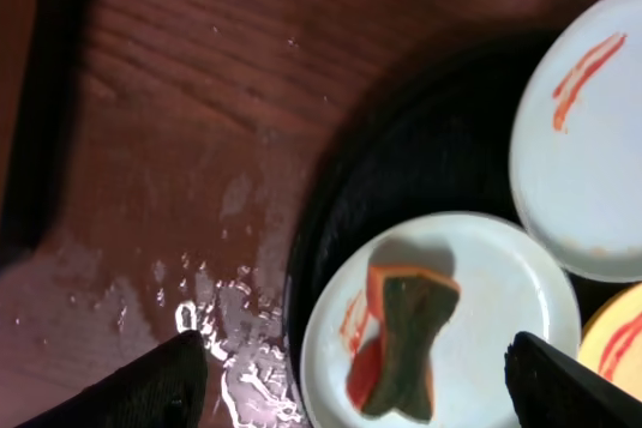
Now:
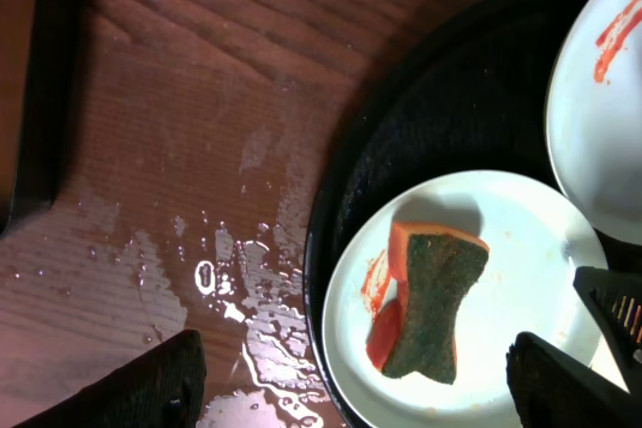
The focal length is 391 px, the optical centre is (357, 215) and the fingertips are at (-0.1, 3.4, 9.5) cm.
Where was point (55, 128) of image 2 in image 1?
[39, 180]
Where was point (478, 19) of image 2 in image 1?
[443, 75]
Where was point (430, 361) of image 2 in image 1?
[407, 401]
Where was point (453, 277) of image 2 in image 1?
[426, 317]
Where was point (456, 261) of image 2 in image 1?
[429, 302]
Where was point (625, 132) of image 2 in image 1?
[582, 177]
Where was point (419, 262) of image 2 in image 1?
[394, 303]
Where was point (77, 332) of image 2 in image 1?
[52, 382]
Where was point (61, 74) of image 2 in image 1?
[47, 130]
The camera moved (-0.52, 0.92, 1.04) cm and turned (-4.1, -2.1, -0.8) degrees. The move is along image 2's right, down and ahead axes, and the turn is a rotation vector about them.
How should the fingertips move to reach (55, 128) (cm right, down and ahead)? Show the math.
In image 1: (39, 180)
Lens distortion: small
Corrected for the turn = (39, 180) rotated by (4.1, 2.1, 0.8) degrees = (60, 149)
Disparity in y = 149 - 128 = 21 px
Pixels from centre = 149 - 215 = -66 px
Depth = (focal length × move down - pixels from centre × move ahead) / disparity = (391 × 0.92 - (-66) × 1.04) / 21 = (359.72 - (-68.64)) / 21 = 428.36 / 21 = 20.4 cm
Right of the camera ≈ -16.0 cm
Down from the camera ≈ -4.6 cm
Offset = (right, down, depth) - fingertips = (-16.0, -4.6, 20.4) - (-0.1, 3.4, 9.5) = (-15.9, -8.0, 10.9) cm
Between the fingers? no
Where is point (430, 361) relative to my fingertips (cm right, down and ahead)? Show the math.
In image 1: (407, 401)
Lens distortion: small
Corrected for the turn = (407, 401) rotated by (4.1, 2.1, 0.8) degrees = (418, 369)
Disparity in x = 418 - 430 = -12 px
Pixels from centre = 418 - 357 = 61 px
Depth = (focal length × move right - pixels from centre × move ahead) / disparity = (391 × (-0.52) - 61 × 1.04) / (-12) = (-203.32 - 63.44) / (-12) = -266.76 / (-12) = 22.2 cm
Right of the camera = (x - centre x) × depth / focal length = (430 - 357) × 22.2 / 391 = 4.1 cm
Down from the camera = (y - centre y) × depth / focal length = (361 - 215) × 22.2 / 391 = 8.3 cm
Offset = (right, down, depth) - fingertips = (4.1, 8.3, 22.2) - (-0.1, 3.4, 9.5) = (4.2, 4.9, 12.7) cm
Between the fingers? no
